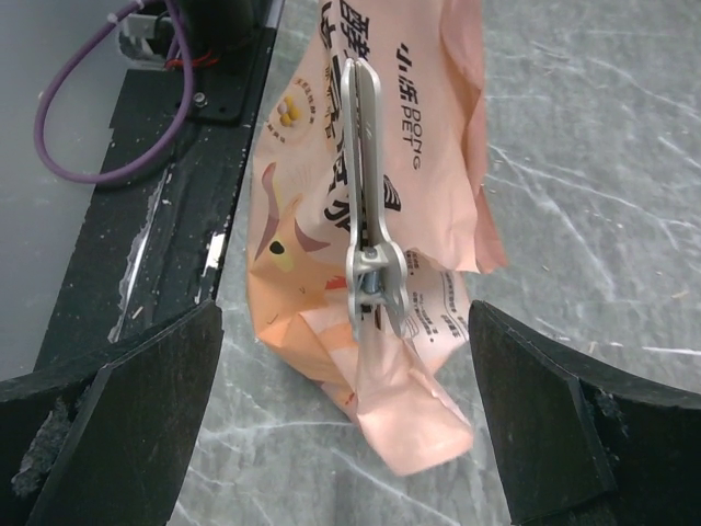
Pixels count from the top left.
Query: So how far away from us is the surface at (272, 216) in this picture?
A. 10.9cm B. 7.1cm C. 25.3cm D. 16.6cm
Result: C. 25.3cm
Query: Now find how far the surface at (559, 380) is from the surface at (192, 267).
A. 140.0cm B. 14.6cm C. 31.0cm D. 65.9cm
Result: C. 31.0cm
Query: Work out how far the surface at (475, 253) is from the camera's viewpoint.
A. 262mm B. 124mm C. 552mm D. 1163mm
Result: A. 262mm
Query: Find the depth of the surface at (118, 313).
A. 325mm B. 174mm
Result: A. 325mm
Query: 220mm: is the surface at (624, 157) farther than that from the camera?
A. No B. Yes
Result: B. Yes
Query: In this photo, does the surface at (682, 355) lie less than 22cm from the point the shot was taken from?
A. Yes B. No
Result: B. No
